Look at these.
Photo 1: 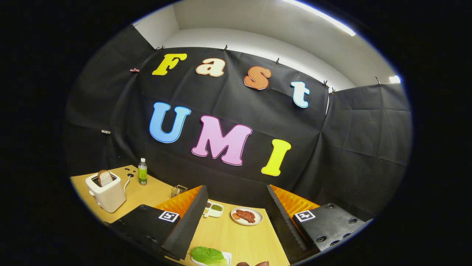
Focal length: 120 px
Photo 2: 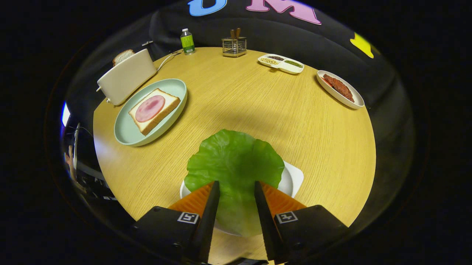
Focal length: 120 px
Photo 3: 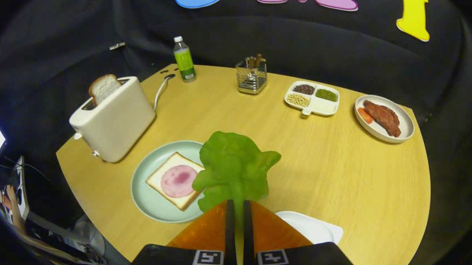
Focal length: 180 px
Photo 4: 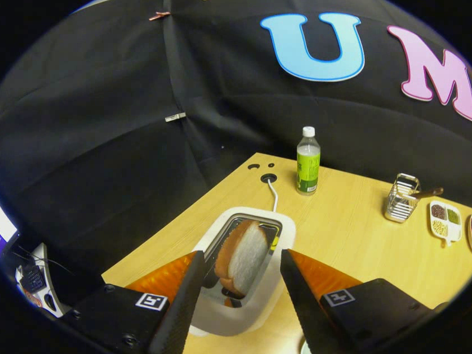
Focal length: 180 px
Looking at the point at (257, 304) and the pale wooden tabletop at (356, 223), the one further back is the pale wooden tabletop at (356, 223).
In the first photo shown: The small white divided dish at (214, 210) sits 56 cm from the camera.
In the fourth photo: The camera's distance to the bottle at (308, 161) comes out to 43 cm.
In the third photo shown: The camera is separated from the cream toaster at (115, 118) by 36 cm.
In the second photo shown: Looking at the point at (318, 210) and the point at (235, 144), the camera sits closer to the point at (318, 210).
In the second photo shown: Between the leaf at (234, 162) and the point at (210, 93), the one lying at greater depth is the point at (210, 93).
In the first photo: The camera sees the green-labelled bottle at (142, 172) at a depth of 53 cm.
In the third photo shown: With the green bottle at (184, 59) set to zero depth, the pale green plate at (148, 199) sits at -31 cm.
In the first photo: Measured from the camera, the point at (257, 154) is 78 cm away.
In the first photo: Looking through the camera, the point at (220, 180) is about 76 cm away.
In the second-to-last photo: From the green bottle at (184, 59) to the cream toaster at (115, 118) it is 38 cm.
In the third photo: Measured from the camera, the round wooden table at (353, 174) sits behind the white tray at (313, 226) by 7 cm.
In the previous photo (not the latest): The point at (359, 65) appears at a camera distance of 48 cm.
